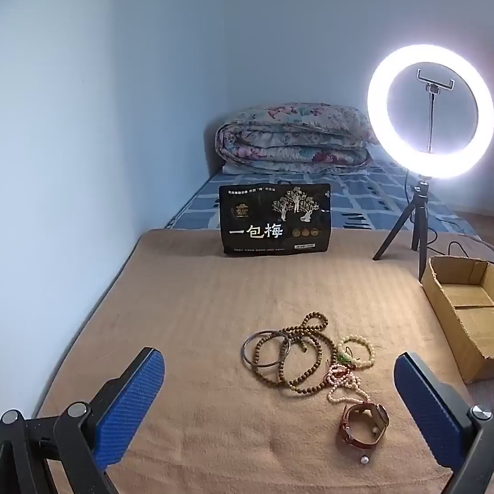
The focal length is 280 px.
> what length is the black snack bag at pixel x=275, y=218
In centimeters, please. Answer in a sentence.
The real-world length of the black snack bag at pixel x=275, y=218 comes to approximately 23.7 centimeters.
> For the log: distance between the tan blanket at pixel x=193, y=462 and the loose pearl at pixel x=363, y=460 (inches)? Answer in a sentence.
The distance separating the tan blanket at pixel x=193, y=462 and the loose pearl at pixel x=363, y=460 is roughly 7.6 inches.
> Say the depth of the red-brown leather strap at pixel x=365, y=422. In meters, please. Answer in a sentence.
The distance from the camera to the red-brown leather strap at pixel x=365, y=422 is 0.292 meters.
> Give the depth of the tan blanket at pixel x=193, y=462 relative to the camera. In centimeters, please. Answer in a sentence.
The tan blanket at pixel x=193, y=462 is at a depth of 25.3 centimeters.
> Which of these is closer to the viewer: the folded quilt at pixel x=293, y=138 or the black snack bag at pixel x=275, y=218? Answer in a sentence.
Of the folded quilt at pixel x=293, y=138 and the black snack bag at pixel x=275, y=218, the one in front from the camera's view is the black snack bag.
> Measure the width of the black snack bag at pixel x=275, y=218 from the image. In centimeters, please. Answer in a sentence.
Edge to edge, the black snack bag at pixel x=275, y=218 spans 15.2 centimeters.
